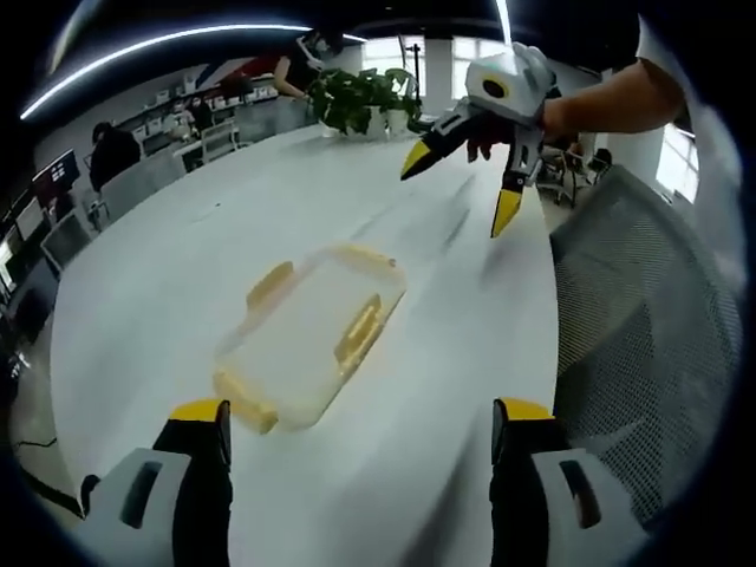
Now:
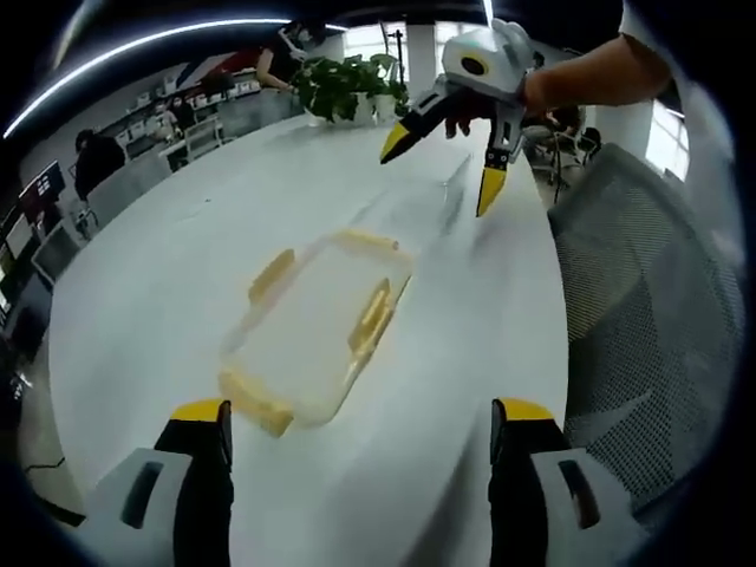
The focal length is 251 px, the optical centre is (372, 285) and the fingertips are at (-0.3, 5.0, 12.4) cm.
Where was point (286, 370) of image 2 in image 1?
[277, 375]
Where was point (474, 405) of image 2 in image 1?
[469, 412]
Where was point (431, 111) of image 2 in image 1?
[453, 132]
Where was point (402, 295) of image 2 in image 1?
[394, 311]
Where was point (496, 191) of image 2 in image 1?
[512, 214]
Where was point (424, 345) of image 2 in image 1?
[411, 360]
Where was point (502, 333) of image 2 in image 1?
[492, 351]
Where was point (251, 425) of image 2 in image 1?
[236, 423]
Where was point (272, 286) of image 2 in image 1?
[270, 294]
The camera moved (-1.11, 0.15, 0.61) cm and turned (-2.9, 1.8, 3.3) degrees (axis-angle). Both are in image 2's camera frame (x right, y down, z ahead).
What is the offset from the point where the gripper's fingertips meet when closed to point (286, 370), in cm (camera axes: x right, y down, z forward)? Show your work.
Match in image 1: (277, 375)
Lens distortion: too large to triangulate
Estimated depth: about 16.5 cm
Right of the camera: about -6.2 cm
Down from the camera: about 6.0 cm
Offset = (right, down, depth) - fingertips = (-6.2, 6.0, 16.5) - (-0.3, 5.0, 12.4) = (-5.9, 1.0, 4.1) cm
If I closed now, would that point be between the fingertips? no
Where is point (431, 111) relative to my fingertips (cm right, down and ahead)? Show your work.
Match in image 1: (453, 132)
Lens distortion: too large to triangulate
Estimated depth: about 21.2 cm
Right of the camera: about 6.2 cm
Down from the camera: about -18.3 cm
Offset = (right, down, depth) - fingertips = (6.2, -18.3, 21.2) - (-0.3, 5.0, 12.4) = (6.5, -23.3, 8.8) cm
If I closed now, would that point be between the fingertips? no
